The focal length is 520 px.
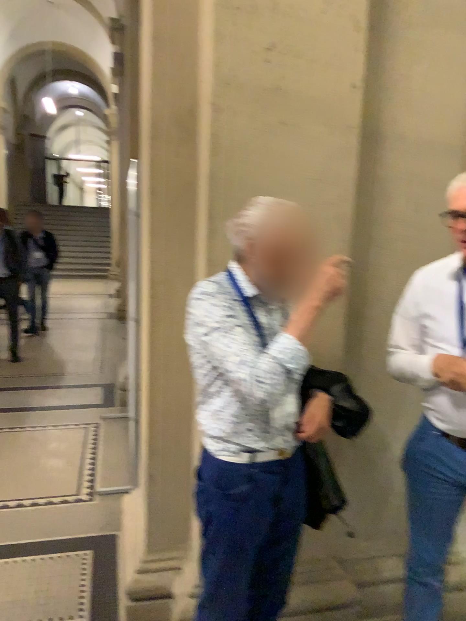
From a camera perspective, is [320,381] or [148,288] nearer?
[320,381]

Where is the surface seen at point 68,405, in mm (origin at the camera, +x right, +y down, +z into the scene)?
(-1447, 841, 4492)

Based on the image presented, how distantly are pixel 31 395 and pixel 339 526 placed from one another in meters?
3.43

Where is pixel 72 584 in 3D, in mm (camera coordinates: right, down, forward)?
(-712, 1220, 2277)

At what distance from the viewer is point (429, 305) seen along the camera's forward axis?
161 centimetres

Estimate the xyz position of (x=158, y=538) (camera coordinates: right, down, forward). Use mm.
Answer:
(-306, 924, 2072)

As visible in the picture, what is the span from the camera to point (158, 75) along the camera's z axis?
5.92 feet

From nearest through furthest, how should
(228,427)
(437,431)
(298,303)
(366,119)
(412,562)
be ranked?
(298,303)
(228,427)
(437,431)
(412,562)
(366,119)

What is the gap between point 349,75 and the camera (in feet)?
5.85

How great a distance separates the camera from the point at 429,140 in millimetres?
1984

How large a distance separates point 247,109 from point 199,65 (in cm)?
23

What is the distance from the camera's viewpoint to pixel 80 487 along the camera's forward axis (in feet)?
10.1

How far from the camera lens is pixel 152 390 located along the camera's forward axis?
2.04m

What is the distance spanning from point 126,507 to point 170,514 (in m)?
0.50

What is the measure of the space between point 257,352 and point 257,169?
0.71 meters

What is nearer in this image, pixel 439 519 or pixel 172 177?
pixel 439 519

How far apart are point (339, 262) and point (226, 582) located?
0.93m

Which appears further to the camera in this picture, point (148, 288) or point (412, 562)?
point (148, 288)

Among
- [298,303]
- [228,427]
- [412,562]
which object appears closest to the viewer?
[298,303]

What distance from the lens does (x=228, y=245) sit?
1.73m

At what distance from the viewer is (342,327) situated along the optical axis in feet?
6.54

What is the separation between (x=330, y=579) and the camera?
2.02 meters

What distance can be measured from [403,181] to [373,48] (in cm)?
49
